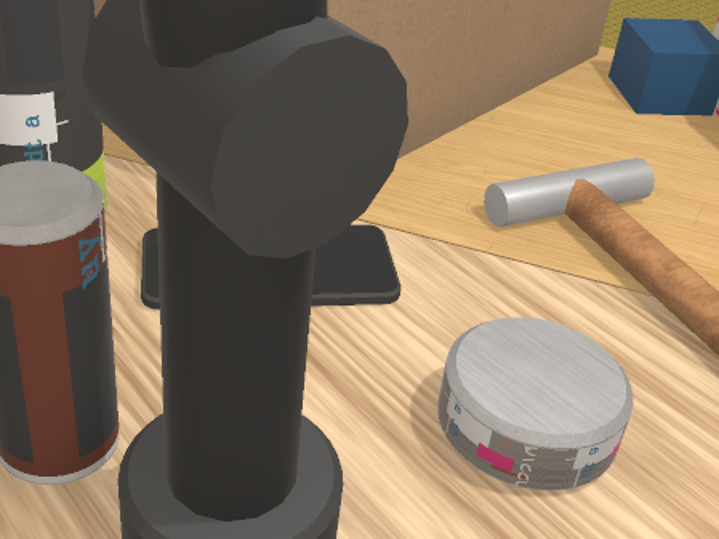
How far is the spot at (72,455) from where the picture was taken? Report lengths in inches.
16 inches
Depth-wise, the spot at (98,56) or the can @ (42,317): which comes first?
the spot at (98,56)
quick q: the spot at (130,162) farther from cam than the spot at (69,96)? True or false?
true
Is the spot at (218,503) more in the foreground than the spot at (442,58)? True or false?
true
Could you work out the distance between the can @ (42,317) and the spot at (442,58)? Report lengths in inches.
15 inches
